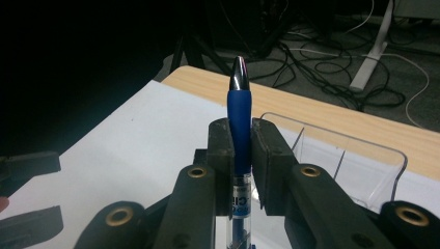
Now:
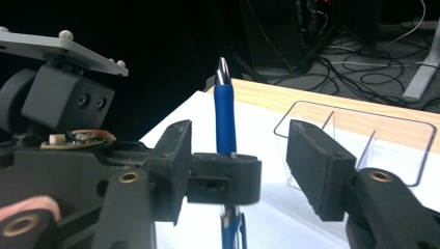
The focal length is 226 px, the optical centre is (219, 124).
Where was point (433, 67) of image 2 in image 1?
[375, 60]
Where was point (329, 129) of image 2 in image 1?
[299, 148]
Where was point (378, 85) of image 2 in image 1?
[329, 74]
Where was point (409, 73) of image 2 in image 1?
[356, 64]
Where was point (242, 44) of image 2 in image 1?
[202, 22]
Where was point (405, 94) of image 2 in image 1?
[351, 85]
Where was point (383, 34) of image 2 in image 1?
[336, 24]
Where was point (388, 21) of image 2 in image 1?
[341, 11]
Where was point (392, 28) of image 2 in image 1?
[344, 19]
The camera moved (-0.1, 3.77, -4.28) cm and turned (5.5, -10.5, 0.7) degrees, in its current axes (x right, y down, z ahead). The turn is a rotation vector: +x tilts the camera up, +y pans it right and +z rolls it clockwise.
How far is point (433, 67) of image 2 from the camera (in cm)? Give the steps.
Same point in image 1: (375, 60)
Lens distortion: small
With the camera's turn undone = (375, 60) rotated by (-5.5, 10.5, -0.7) degrees = (440, 72)
Disparity in x = 440 − 433 = 7 px, too small to triangulate
Depth by eye ≈ 121.5 cm
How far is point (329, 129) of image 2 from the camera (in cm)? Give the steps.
Same point in image 1: (299, 148)
Lens distortion: small
With the camera's turn undone = (299, 148) rotated by (-5.5, 10.5, -0.7) degrees = (352, 172)
Disparity in y = 172 − 129 = 43 px
Pixels from centre = 172 − 124 = 48 px
Depth = (focal length × move down − pixels from centre × move ahead) / disparity = (226 × 3.77 − 48 × (-4.28)) / 43 = (852.02 − (-205.44)) / 43 = 1057.46 / 43 = 24.6 cm
